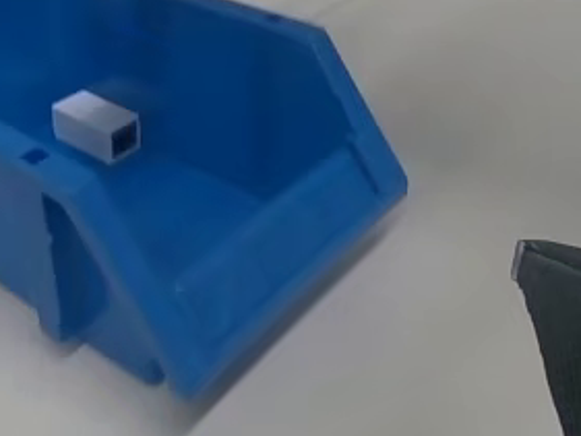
hey which is further back, pixel <311, 399> or pixel <106, 118>
pixel <106, 118>
Along the viewing direction, how far away is pixel <224, 19>?
11.9in
Checking: how far is pixel <400, 236> from my camera right now?
12.4in
From this vantage point, how far off is pixel <331, 333>?
11.0in
Find the distance between pixel <203, 313> and the camera.
9.0in
the depth at pixel <265, 267>?
9.9in
